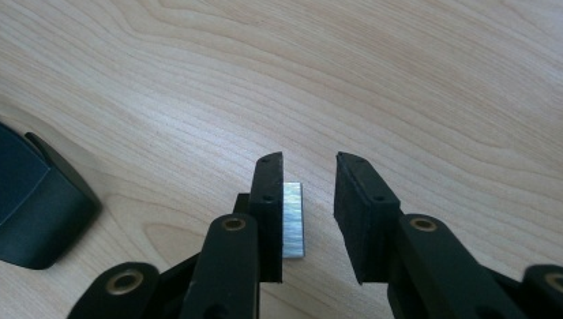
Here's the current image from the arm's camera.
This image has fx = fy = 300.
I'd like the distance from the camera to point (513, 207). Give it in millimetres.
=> 144
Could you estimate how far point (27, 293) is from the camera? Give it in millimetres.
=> 143
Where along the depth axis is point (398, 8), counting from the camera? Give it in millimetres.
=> 185
